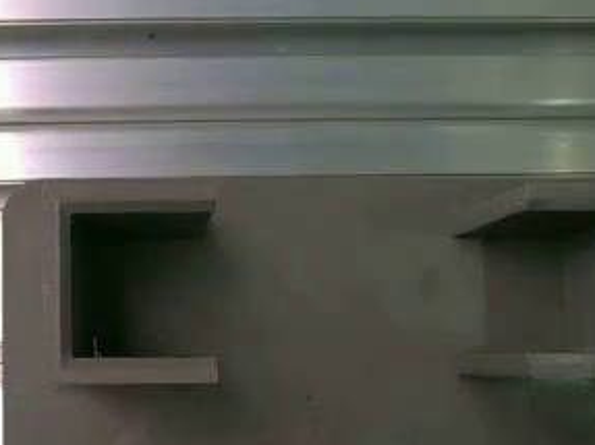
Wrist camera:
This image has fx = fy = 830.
Distance of the spot at (218, 330) from the lens?
=> 195 mm.
depth of the spot at (583, 92)
=> 228 mm.
Please give distance of the spot at (216, 75) from the spot at (394, 367).
=> 85 mm.
From the camera, how far is the spot at (394, 367)?
=> 201 mm.
Need depth of the spot at (183, 303) from the camera.
=> 195 mm.
I'd like the distance from the camera to the spot at (253, 396).
=> 194 mm.
Could you work out the distance between the spot at (183, 303) and the spot at (253, 396)?
=> 28 mm.
What distance is there between the spot at (324, 410) and the spot at (218, 330)?
=> 32 mm.
